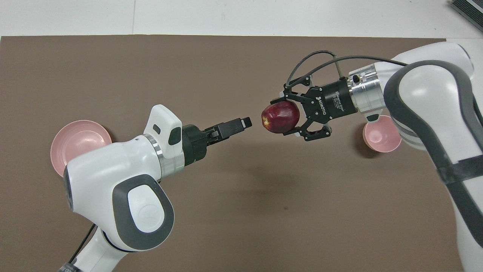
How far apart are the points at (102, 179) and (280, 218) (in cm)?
60.9
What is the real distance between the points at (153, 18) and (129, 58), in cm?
16.9
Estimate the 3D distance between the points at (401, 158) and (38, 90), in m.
1.270
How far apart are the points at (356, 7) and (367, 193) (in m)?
0.675
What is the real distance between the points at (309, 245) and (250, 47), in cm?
70.4
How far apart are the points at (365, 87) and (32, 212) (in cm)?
101.9
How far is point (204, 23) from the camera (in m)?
0.939
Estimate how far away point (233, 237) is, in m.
0.834
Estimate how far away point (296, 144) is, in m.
0.882
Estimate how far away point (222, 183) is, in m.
0.857
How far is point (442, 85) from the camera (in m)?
0.329
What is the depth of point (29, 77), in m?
0.898
